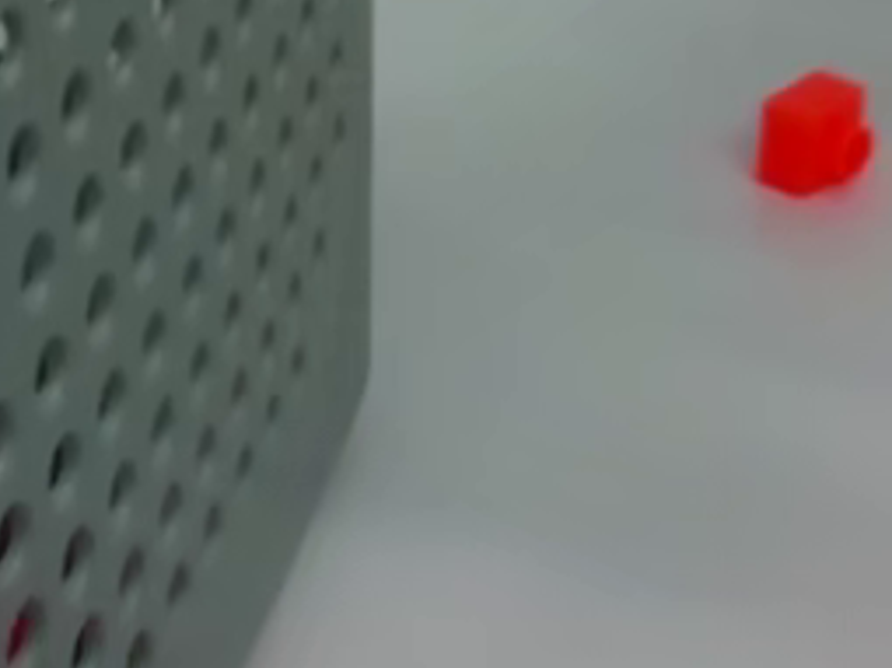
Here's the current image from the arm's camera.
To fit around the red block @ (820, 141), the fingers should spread 1.8 cm.
